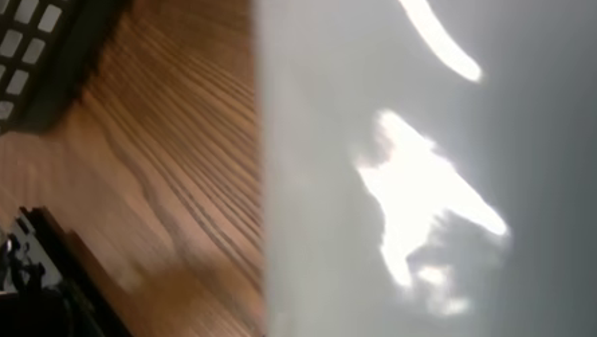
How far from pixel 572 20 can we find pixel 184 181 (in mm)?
301

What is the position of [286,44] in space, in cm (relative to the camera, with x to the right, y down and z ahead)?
(-0.9, -9.8, 34.7)

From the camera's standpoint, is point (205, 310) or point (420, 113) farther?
point (205, 310)

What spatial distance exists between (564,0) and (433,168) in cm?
12.7

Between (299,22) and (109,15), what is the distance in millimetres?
232

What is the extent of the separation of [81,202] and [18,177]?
0.127 metres

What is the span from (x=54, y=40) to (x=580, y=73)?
45.3cm

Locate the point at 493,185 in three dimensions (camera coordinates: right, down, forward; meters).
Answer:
(0.119, 0.011, 0.260)

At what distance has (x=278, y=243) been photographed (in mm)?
322

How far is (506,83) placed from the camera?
264 mm

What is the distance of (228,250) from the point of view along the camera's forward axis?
0.334 m

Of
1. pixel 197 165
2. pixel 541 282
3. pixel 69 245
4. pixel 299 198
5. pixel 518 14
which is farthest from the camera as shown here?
pixel 69 245

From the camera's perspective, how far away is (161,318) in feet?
1.181

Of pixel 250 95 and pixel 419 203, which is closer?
pixel 419 203

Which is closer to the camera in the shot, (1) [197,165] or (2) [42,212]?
(1) [197,165]

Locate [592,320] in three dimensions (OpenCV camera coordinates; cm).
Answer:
(15.7, 8.1, 22.5)

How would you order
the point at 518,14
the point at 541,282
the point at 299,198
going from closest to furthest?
the point at 541,282 < the point at 518,14 < the point at 299,198

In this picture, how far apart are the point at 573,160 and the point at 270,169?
0.656ft

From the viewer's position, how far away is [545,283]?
24.0 cm

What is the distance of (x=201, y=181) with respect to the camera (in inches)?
14.10

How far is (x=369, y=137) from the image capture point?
12.05 inches

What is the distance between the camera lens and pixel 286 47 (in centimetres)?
34.7

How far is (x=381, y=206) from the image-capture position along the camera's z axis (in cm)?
29.5
